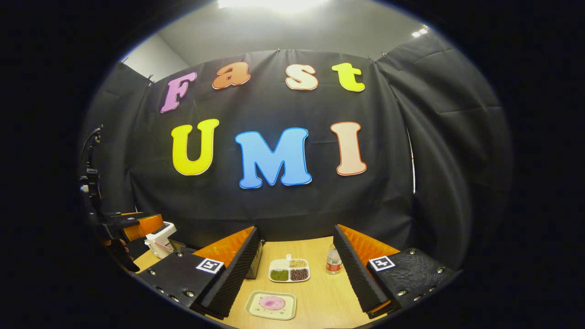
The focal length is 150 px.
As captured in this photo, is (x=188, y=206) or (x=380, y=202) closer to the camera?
(x=188, y=206)

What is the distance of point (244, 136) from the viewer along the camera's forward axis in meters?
0.751

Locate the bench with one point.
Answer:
(320,292)

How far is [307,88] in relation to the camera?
0.802 meters

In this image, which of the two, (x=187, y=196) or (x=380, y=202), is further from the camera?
(x=380, y=202)

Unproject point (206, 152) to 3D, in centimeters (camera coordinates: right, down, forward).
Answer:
(-47.7, -9.4, 70.1)

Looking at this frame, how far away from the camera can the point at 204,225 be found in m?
0.660

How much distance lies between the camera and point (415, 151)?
78.3 cm

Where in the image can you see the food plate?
[270,305]

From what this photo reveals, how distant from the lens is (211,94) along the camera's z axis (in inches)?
27.62

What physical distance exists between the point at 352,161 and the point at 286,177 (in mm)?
386

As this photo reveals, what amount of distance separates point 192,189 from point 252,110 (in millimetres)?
602

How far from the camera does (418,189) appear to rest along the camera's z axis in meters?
0.761

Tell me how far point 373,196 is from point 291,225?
1.730 ft

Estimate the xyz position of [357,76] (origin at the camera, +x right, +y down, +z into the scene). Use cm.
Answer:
(48.3, -78.8, 84.5)

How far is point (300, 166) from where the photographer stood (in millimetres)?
768

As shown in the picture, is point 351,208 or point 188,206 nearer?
point 188,206

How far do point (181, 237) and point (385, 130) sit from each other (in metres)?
1.484

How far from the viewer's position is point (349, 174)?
2.600 ft
